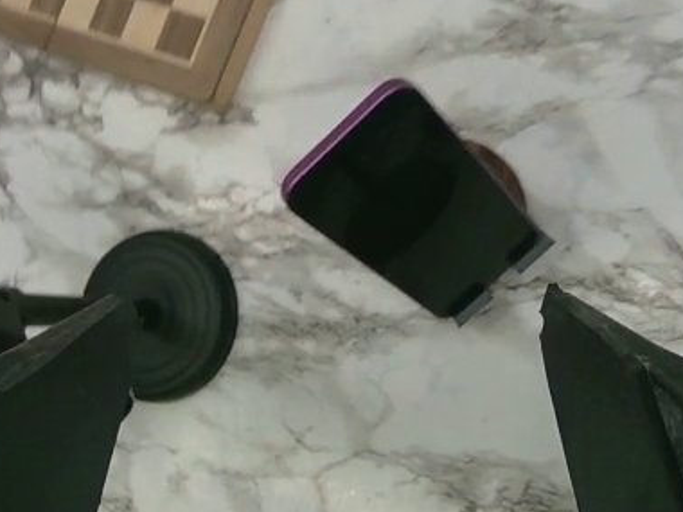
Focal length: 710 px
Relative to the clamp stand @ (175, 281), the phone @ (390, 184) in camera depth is closer.
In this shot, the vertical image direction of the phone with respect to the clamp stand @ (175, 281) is up.
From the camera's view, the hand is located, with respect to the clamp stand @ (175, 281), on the right.
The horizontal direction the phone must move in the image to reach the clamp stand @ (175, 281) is left.
